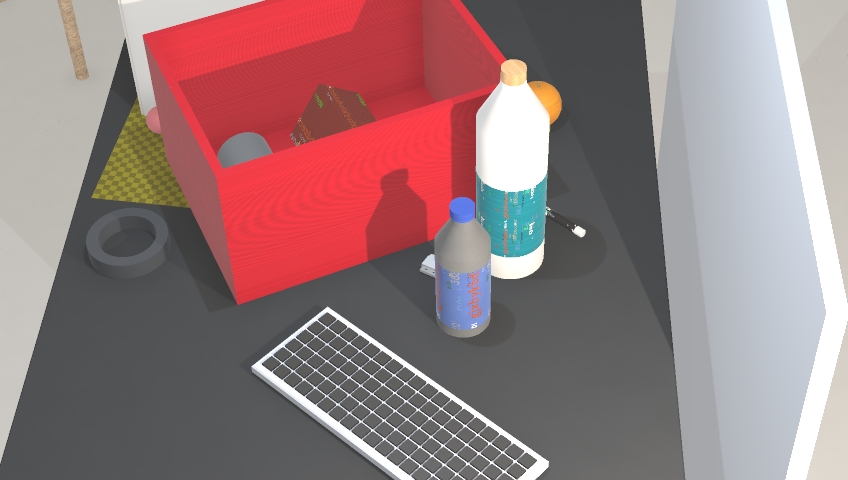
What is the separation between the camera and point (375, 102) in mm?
2191

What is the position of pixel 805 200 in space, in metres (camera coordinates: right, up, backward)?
(0.365, 0.038, -1.455)

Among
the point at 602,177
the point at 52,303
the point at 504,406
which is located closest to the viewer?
the point at 504,406

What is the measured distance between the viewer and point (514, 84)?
1.753m

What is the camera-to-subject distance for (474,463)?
5.657 feet

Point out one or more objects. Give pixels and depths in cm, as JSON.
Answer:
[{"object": "bottle", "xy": [462, 272], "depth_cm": 179.5}]

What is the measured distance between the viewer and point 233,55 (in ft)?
6.664

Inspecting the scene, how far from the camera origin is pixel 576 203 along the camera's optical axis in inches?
80.31

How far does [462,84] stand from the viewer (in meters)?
2.056

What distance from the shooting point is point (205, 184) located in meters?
1.862

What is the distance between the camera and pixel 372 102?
7.189ft

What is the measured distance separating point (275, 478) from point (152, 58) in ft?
1.883

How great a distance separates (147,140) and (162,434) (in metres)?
0.526

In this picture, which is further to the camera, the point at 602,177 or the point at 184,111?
the point at 602,177

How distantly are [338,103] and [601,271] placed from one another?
16.38 inches

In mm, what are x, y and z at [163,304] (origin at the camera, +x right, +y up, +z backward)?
(-331, -82, -1930)

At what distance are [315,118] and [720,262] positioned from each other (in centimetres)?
57.2

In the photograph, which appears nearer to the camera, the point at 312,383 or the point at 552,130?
the point at 312,383
